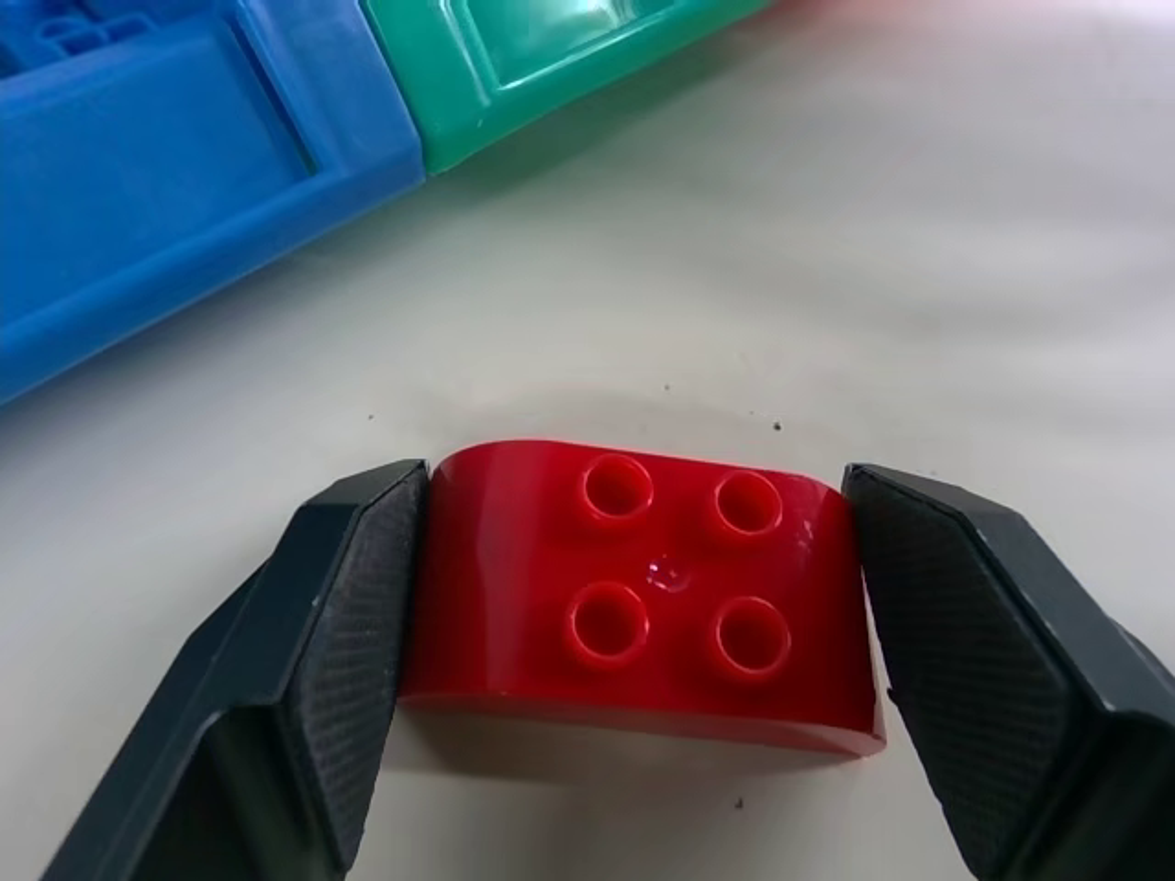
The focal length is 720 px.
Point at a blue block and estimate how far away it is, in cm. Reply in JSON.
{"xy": [186, 138], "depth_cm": 8.9}
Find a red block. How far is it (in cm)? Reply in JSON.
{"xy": [643, 591], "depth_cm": 8.2}
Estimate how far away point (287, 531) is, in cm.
7.3
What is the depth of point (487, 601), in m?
0.082
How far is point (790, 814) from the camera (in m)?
0.094
